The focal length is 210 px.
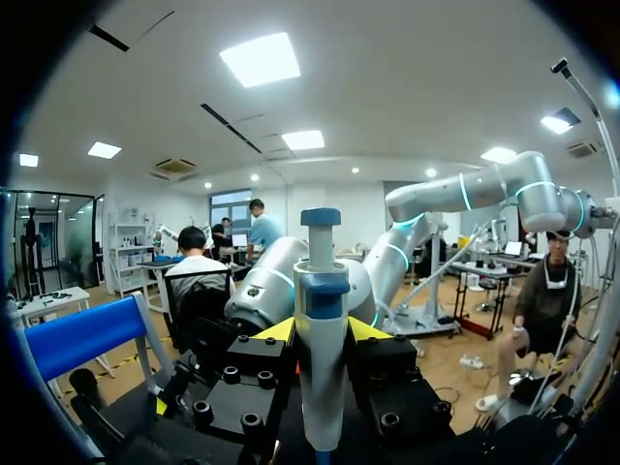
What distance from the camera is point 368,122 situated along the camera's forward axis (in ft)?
8.074

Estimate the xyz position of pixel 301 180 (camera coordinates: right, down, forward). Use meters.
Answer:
(-0.474, -1.611, 5.214)

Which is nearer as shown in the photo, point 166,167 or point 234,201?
point 166,167

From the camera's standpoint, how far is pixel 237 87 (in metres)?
1.533

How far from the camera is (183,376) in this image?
0.574ft

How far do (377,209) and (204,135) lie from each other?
172.35 inches

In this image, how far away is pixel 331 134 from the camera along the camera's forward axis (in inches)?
112.97

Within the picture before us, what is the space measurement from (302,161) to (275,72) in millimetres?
2451

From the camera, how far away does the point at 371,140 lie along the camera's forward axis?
3.075m

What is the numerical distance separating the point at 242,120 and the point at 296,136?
2.837 feet

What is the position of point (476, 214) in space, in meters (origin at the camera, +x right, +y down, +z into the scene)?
(4.669, -0.826, 4.820)

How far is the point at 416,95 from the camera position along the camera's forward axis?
5.553 ft

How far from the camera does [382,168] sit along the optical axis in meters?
4.190

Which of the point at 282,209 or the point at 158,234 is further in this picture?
the point at 282,209

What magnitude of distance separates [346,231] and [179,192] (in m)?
4.774

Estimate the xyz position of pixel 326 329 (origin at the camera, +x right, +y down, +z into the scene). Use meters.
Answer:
(0.004, 0.044, 0.096)

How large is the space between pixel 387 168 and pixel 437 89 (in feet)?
8.794

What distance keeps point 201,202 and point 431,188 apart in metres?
6.748

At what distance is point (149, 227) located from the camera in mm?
3575

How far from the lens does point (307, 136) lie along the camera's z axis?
280.0cm

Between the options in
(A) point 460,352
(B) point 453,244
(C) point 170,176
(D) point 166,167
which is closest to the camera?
(A) point 460,352

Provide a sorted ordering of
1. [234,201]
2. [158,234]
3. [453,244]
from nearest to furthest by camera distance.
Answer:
[158,234] → [453,244] → [234,201]
